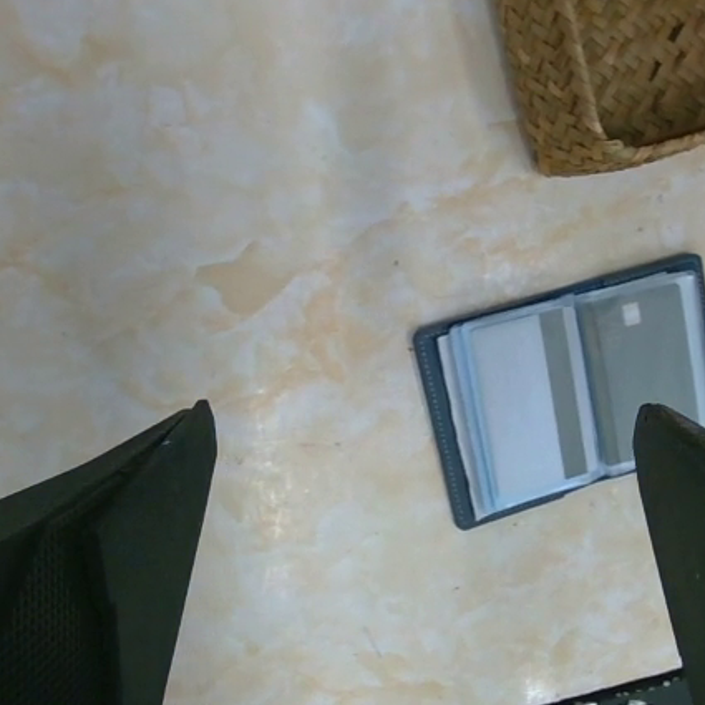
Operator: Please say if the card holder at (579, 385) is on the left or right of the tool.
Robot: right
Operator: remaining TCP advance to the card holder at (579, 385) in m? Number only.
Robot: 0.126
